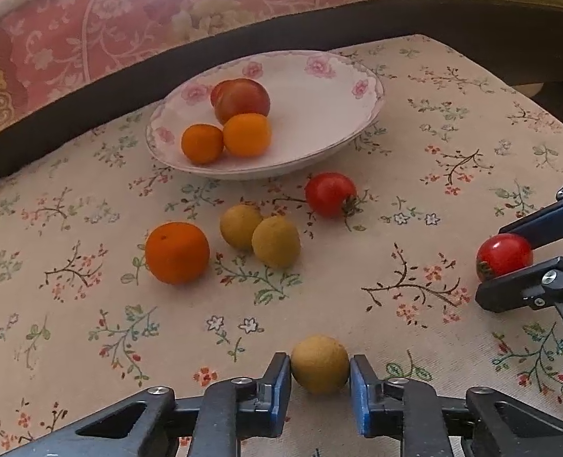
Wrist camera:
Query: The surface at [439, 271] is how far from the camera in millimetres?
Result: 195 mm
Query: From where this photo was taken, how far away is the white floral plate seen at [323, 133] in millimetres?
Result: 281 mm
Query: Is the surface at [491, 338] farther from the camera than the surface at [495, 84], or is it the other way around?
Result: the surface at [495, 84]
